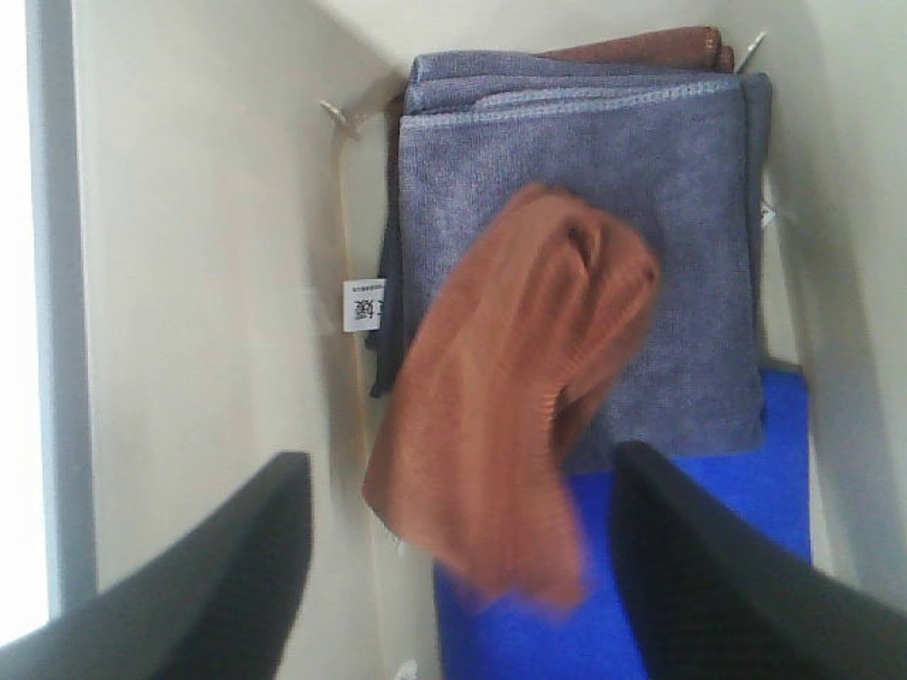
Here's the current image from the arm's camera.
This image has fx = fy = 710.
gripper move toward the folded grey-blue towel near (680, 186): Right by 10.1 centimeters, up by 1.5 centimeters, forward by 20.0 centimeters
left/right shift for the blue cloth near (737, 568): Right by 3.1 centimeters
